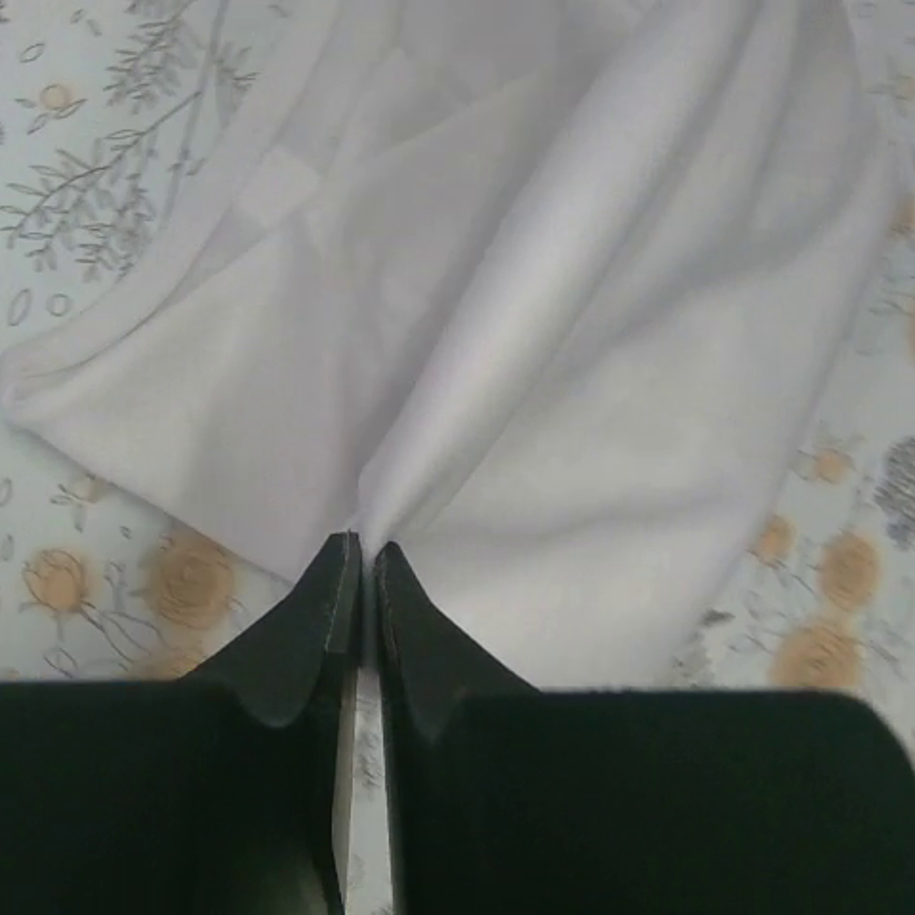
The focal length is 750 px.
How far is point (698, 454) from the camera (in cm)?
22.0
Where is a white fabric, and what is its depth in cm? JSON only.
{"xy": [496, 294], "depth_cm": 16.0}
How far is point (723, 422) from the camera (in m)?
0.223
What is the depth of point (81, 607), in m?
0.227
